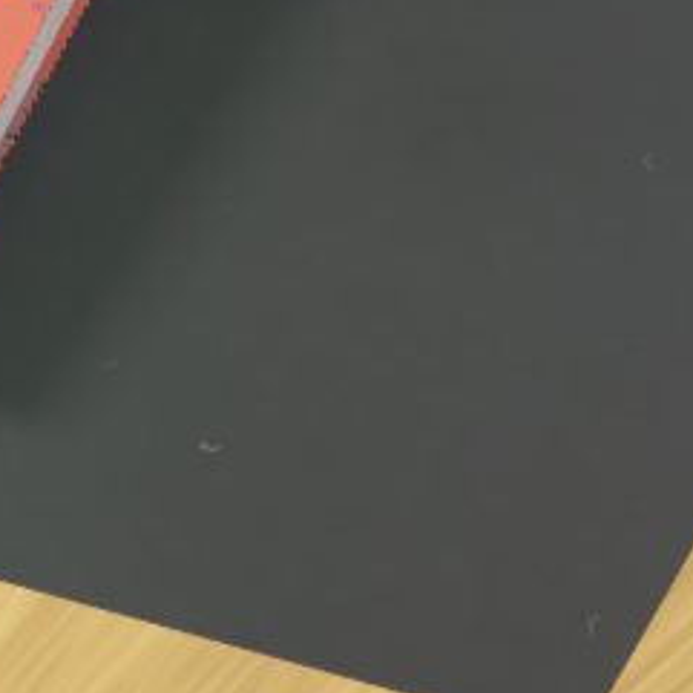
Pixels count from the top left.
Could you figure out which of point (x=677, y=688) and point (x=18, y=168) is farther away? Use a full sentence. Of point (x=677, y=688) and point (x=18, y=168), the camera is farther from point (x=677, y=688).
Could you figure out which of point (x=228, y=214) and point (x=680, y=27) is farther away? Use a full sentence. Of point (x=228, y=214) and point (x=680, y=27), the camera is farther from point (x=228, y=214).
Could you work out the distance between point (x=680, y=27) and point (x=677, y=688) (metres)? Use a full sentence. From point (x=680, y=27) to point (x=677, y=688) it is 0.153 metres.
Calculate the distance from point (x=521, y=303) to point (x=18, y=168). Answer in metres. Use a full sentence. The vector from point (x=521, y=303) to point (x=18, y=168) has a length of 0.095 metres.
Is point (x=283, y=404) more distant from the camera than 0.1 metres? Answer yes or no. yes
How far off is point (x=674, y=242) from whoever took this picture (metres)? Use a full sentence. The depth at point (x=674, y=242) is 0.202 metres.
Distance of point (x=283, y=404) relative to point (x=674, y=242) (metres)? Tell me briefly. Straight-line distance, point (x=674, y=242) to point (x=283, y=404): 0.084 metres.
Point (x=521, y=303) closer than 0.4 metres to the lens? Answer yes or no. yes
